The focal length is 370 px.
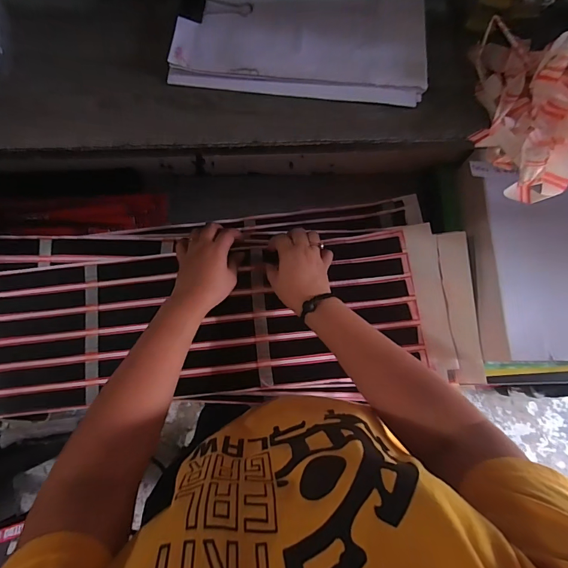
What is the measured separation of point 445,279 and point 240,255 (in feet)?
0.975

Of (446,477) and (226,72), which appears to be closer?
(226,72)

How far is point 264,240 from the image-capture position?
0.565 meters

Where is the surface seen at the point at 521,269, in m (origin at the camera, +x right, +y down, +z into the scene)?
(0.308, -0.021, 0.492)

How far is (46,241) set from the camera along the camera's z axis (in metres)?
0.545

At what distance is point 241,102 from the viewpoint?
0.312 metres

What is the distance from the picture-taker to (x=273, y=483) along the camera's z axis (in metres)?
0.291

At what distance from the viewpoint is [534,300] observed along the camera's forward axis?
0.484 metres

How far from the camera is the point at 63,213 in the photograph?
1.804ft

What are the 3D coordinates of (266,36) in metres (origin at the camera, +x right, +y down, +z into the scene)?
(-0.016, -0.218, 0.315)

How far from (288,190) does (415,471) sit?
500 millimetres

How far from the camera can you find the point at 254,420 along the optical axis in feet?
1.472

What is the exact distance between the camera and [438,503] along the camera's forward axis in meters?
0.231

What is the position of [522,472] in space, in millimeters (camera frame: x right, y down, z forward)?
(182, 144, 297)

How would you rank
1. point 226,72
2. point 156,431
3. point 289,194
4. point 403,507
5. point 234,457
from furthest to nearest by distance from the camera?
point 289,194, point 156,431, point 234,457, point 226,72, point 403,507

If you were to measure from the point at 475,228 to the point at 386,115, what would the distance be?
29.3 cm

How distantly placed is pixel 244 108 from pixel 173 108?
0.061 metres

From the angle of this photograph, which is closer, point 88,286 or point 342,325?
point 342,325

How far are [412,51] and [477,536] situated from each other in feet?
1.177

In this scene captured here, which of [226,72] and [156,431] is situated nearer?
[226,72]

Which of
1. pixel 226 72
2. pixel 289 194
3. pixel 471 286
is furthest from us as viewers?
pixel 289 194

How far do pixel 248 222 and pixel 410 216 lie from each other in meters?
0.256

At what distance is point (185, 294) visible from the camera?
0.456 m
